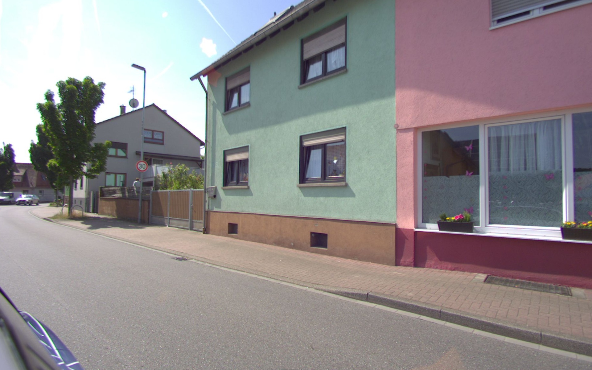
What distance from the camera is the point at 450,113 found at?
5677mm

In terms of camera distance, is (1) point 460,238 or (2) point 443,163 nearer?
(1) point 460,238

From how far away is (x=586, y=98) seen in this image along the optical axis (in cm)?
453

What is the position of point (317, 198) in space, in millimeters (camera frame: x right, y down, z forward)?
(659, 367, 7840)

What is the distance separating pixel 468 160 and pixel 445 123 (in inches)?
57.7

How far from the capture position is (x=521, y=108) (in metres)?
4.99

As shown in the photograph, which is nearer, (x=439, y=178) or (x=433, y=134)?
(x=433, y=134)

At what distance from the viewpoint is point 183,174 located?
18705 mm

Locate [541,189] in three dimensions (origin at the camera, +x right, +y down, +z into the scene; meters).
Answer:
(4.04, 0.08, 4.97)

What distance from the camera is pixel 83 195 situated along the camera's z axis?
27441mm

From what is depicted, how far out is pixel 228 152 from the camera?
431 inches

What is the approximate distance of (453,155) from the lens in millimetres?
6853

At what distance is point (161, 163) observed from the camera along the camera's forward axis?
30369 mm

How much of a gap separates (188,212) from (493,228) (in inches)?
437

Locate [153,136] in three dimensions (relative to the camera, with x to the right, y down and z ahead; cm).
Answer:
(-1345, -445, 2989)

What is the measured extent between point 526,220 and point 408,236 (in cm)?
193

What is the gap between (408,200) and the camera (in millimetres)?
6120

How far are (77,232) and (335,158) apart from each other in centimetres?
1218

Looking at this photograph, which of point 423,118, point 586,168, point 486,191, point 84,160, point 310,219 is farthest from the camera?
point 84,160

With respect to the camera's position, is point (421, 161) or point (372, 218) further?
point (372, 218)

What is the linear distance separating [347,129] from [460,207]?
2927 mm

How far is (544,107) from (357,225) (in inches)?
151

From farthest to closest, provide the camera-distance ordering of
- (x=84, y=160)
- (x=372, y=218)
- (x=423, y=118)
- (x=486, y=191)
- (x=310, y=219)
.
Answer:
(x=84, y=160) → (x=310, y=219) → (x=372, y=218) → (x=423, y=118) → (x=486, y=191)
